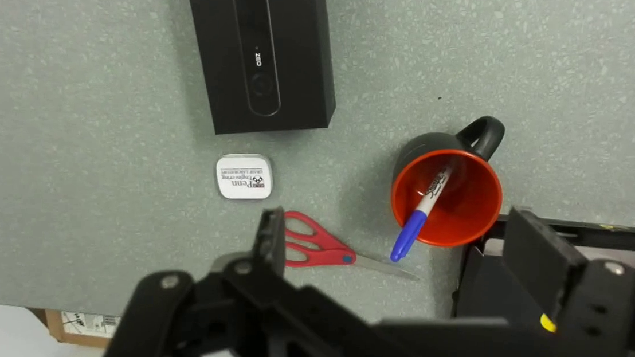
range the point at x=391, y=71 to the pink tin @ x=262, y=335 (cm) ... not in this picture
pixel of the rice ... not in this picture
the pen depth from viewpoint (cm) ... 36.7
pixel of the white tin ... x=245, y=177
